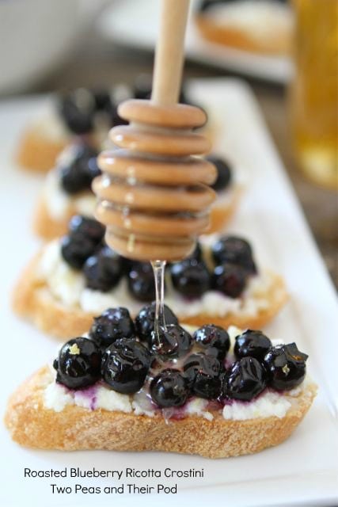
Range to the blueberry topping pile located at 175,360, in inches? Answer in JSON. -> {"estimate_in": 13.4}
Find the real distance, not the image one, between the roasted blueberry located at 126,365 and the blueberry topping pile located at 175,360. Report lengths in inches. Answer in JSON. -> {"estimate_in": 0.7}
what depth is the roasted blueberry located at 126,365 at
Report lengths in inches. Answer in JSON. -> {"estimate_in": 13.0}
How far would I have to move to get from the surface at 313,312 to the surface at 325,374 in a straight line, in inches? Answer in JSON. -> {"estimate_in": 1.3}
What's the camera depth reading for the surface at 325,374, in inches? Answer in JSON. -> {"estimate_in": 14.3}
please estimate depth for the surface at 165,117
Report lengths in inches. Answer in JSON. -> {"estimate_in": 11.7}
